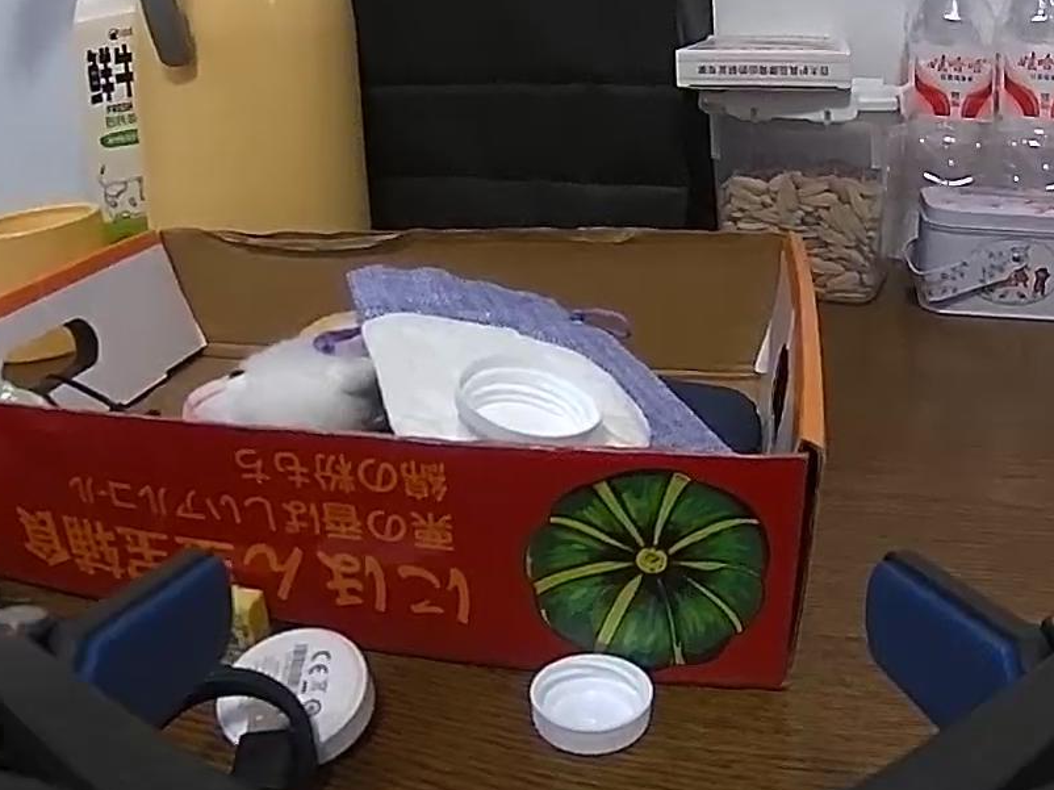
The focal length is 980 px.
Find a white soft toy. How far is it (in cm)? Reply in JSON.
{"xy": [313, 384], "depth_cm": 29.2}
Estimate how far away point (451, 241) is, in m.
0.454
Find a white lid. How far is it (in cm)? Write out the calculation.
Pixel: (590, 703)
Endpoints: (531, 704), (651, 704)
Apparent size = 651 - 531 = 120 px
Physical size ~ 2.9 cm
Distance = focal length * physical size / apparent size = 980 * 2.9 / 120 = 23.7 cm
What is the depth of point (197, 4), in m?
0.489
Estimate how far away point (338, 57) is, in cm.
54.1
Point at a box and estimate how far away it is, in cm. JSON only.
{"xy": [401, 543], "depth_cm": 24.4}
